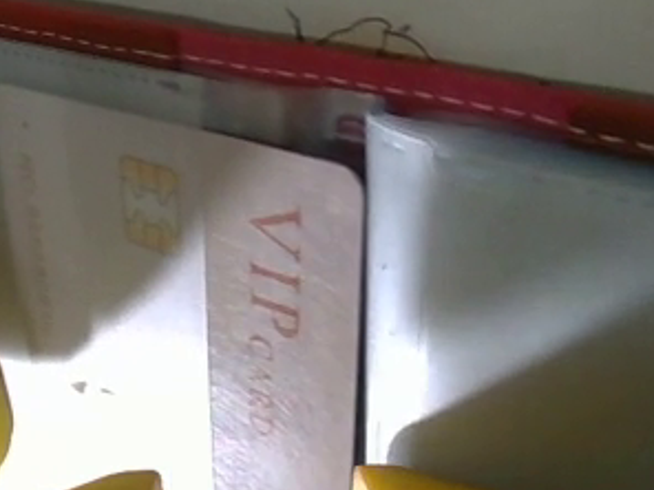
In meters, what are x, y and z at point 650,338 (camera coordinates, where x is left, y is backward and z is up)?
(-0.027, -0.076, -0.008)

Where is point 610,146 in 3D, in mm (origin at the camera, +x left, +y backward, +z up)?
(-24, -75, 8)

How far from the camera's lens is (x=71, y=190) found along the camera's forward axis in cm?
11.0

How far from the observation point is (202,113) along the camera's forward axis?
0.310 feet

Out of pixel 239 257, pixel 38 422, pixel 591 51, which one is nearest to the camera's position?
pixel 591 51

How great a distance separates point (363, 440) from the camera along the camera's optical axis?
101 mm

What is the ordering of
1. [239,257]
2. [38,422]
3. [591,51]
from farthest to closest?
[38,422]
[239,257]
[591,51]

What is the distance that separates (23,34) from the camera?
0.11m

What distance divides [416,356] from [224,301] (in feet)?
0.08

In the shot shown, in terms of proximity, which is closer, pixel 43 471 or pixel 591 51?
pixel 591 51

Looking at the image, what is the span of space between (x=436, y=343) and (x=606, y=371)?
1.6cm

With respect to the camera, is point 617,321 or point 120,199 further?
point 120,199

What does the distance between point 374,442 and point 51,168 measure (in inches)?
2.10

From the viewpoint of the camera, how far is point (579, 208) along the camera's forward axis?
74 mm

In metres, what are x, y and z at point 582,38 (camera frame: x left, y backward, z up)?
(-0.022, -0.075, 0.018)

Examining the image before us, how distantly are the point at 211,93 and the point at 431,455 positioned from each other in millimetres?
45

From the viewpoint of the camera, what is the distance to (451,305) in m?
0.08

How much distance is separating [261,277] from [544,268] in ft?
0.11

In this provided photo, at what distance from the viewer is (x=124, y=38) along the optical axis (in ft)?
0.32

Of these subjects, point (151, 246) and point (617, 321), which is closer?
point (617, 321)

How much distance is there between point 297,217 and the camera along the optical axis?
0.09m

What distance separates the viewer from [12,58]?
0.11 m
